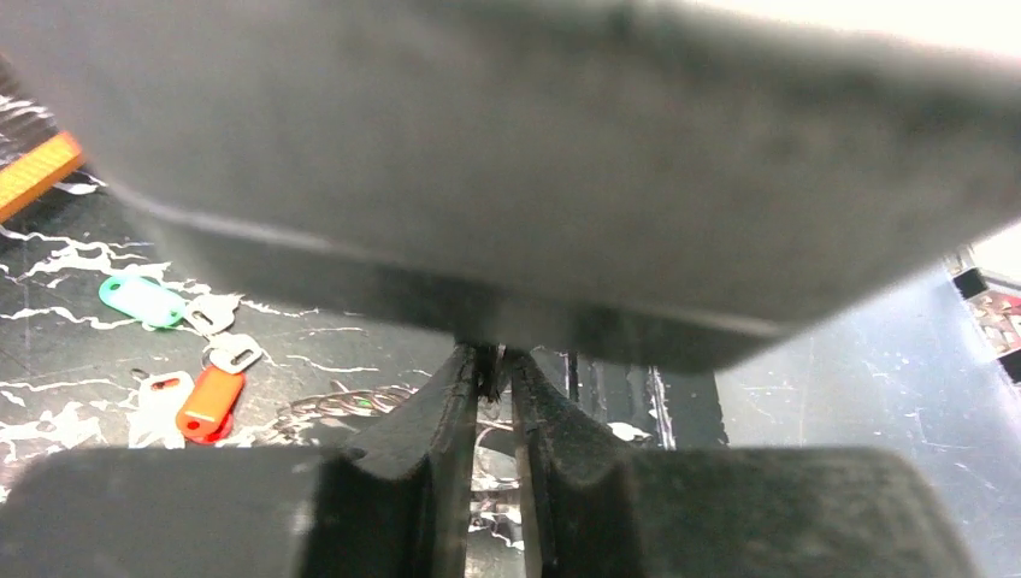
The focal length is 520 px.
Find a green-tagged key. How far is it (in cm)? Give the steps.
Pixel: (147, 301)
Opposite edges: (104, 282), (181, 317)
Size in pixels = sqrt((181 - 104)^2 + (317 - 282)^2) = 85 px
Actual size: about 5.1 cm
Depth = focal length * actual size / size in pixels = 520 * 5.1 / 85 = 31.2 cm
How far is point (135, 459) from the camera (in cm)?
3.3
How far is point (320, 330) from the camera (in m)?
0.33
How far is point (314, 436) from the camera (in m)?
0.29
